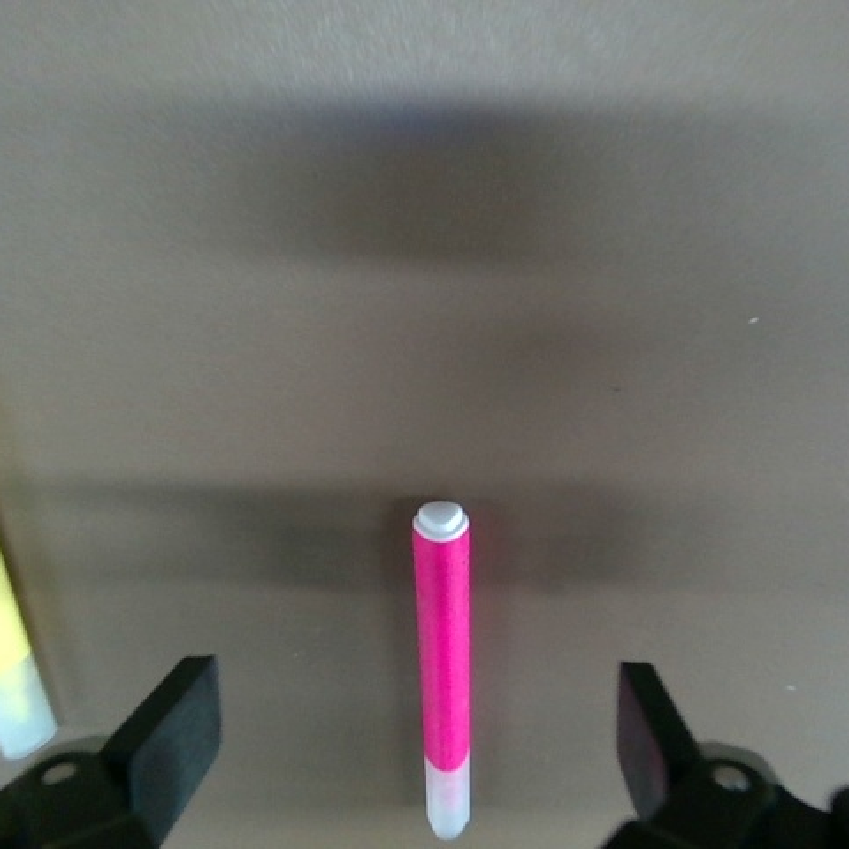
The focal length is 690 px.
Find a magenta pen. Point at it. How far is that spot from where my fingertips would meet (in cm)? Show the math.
Where the fingertips would meet: at (424, 676), depth ~ 16.4 cm
Magenta pen: at (439, 522), depth ~ 18.9 cm
Forward = object depth - fingertip depth = 18.9 - 16.4 = 2.5 cm
Right of the fingertips ~ 0.2 cm
Down from the fingertips ~ -3.3 cm
Straight-line distance = sqrt(forward**2 + right**2 + down**2) = sqrt(2.5**2 + 0.2**2 + (-3.3)**2) = 4.1 cm
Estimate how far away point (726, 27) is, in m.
0.145
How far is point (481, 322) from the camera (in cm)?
17.2
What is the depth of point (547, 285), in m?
0.169
